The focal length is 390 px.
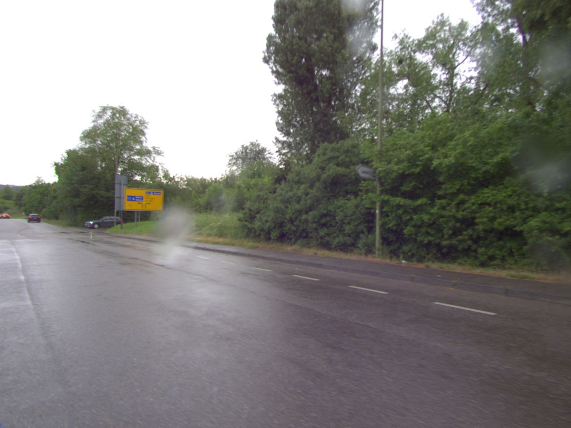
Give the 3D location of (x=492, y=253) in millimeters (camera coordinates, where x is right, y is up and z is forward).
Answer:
(5209, -961, 9865)

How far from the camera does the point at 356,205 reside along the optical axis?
13961mm

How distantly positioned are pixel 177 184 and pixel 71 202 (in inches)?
727

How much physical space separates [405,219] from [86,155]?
172 ft

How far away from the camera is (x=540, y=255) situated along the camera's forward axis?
901 centimetres

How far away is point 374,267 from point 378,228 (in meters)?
2.61

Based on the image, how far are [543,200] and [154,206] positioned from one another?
33.7 metres

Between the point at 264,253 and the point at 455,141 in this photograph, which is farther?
the point at 264,253

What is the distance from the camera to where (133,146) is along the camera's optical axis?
49.6 metres

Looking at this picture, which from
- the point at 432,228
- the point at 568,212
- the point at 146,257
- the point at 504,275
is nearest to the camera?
the point at 504,275

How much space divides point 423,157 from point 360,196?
4182mm

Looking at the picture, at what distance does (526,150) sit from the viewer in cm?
988

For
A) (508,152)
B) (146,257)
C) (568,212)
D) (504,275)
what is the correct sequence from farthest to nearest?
(146,257), (508,152), (568,212), (504,275)

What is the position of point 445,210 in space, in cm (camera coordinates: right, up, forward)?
(424, 9, 1040)

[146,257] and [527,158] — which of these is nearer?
[527,158]

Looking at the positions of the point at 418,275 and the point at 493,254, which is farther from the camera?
the point at 493,254

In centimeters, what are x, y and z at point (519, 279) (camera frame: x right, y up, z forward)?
(478, -131, 800)

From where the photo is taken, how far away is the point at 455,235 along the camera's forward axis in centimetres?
1055

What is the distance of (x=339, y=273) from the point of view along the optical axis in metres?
10.0

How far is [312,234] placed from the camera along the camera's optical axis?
14.9 metres

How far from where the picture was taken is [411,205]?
11.1 meters

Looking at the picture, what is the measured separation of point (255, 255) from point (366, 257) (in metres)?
3.96

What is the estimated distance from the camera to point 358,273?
384 inches
